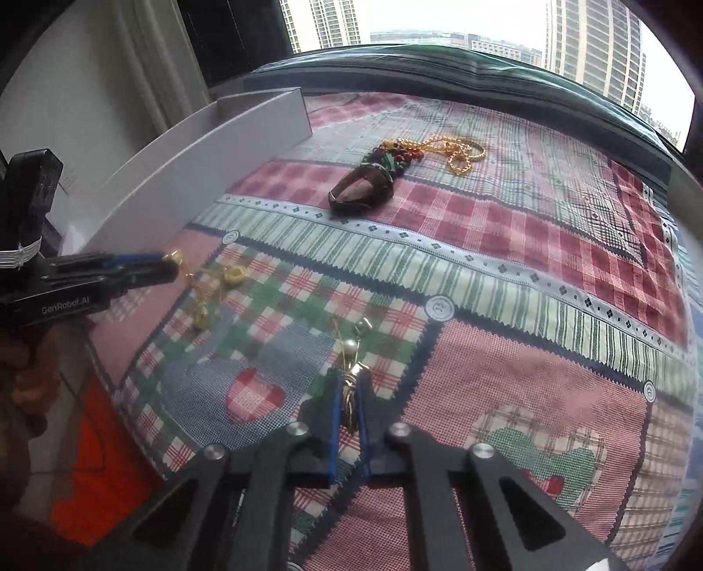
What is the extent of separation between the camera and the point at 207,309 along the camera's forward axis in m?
0.247

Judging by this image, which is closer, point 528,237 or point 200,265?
point 528,237

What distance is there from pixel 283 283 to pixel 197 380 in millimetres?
120

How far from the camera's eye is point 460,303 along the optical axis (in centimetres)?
20.5

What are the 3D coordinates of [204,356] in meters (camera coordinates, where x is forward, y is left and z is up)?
(0.218, 0.129, -0.048)

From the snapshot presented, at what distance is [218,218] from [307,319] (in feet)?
0.724

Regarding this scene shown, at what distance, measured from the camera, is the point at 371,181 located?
27.8cm

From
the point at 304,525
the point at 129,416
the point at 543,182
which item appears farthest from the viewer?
the point at 543,182

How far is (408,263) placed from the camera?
233 millimetres

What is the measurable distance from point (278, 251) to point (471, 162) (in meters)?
0.289

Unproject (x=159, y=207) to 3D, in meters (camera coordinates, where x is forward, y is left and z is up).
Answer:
(0.287, 0.256, 0.131)

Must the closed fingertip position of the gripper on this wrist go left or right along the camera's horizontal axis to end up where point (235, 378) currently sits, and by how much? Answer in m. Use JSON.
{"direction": "left", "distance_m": 0.092}

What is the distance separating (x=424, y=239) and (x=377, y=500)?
8.82 inches

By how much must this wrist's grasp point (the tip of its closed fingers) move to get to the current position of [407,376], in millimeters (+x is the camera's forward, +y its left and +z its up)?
(54, -42, -15)

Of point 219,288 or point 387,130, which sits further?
point 387,130

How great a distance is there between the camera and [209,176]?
0.325m

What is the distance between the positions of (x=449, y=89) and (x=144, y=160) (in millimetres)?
689

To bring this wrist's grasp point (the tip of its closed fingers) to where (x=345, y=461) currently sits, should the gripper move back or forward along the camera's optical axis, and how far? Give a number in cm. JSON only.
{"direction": "forward", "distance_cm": 2.9}

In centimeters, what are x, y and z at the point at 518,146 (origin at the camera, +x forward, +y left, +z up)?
(32.5, -28.6, 26.1)

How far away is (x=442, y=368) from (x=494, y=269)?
0.353 feet

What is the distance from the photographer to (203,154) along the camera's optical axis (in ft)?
0.973

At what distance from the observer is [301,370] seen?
0.657 feet

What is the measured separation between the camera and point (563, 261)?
0.684 ft

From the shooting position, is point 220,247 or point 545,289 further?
point 220,247

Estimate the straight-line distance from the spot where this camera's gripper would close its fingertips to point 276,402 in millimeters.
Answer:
89

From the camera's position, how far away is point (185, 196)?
312mm

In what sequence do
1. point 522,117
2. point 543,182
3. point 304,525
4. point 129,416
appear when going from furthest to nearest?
point 522,117 > point 543,182 > point 129,416 > point 304,525
